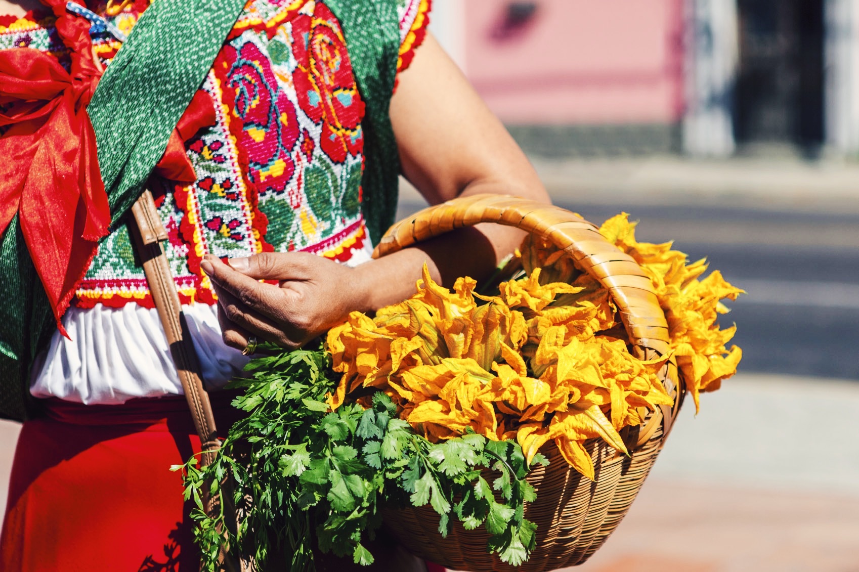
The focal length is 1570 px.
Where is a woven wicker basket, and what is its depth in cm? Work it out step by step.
Location: (554, 483)
Edges: (551, 569), (554, 208)
Apparent size = √((554 - 551)² + (569 - 208)²) = 361 px
Physical size ≈ 32.1 cm
Distance = focal length × physical size / apparent size = 1570 × 32.1 / 361 = 139.6 cm
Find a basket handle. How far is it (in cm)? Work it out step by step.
Location: (584, 256)
Edges: (453, 199), (685, 392)
Apparent size = √((685 - 453)² + (392 - 199)²) = 302 px
Physical size ≈ 26.9 cm
Distance = focal length × physical size / apparent size = 1570 × 26.9 / 302 = 139.8 cm
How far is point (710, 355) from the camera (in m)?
1.468
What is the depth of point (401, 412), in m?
1.335
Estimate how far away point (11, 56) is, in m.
1.361
